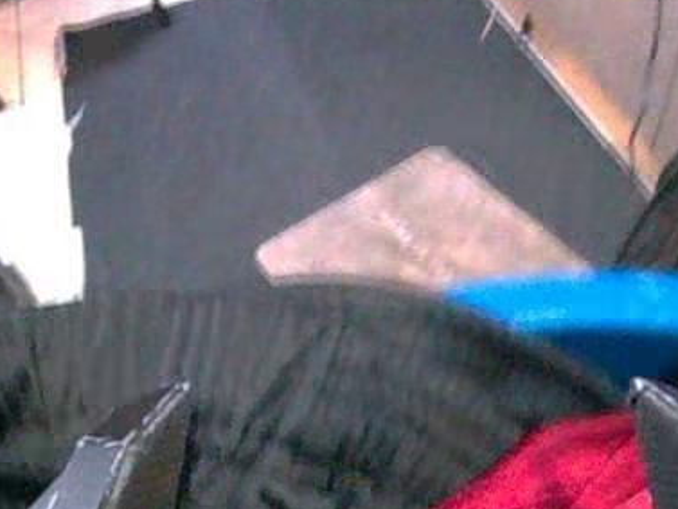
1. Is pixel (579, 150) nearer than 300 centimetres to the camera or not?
yep
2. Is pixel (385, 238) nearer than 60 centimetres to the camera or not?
nope
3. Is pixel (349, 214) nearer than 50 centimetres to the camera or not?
nope
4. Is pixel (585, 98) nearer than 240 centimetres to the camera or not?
yep
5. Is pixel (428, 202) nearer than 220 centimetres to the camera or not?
yep
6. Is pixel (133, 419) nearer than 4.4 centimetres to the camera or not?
nope
